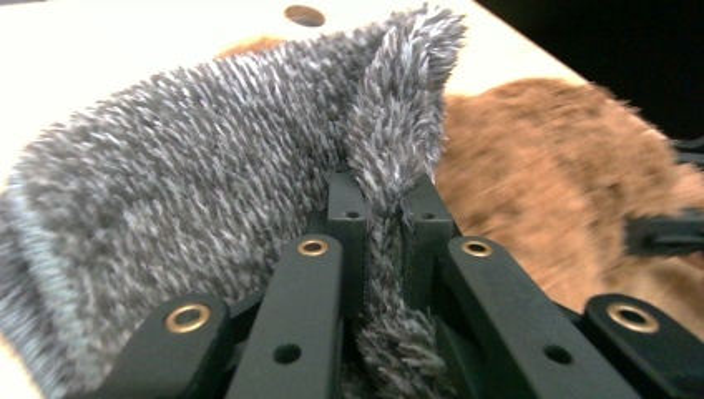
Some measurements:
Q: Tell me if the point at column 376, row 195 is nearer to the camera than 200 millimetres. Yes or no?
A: Yes
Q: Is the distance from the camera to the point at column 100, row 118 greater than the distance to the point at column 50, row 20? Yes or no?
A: No
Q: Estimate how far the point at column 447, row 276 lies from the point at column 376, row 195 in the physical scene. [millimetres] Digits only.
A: 29
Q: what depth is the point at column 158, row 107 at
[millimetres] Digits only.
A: 114
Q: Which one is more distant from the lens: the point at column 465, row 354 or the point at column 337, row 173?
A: point at column 337, row 173
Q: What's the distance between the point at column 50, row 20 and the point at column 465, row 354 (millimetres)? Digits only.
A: 411
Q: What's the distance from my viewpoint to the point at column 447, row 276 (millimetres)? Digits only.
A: 76
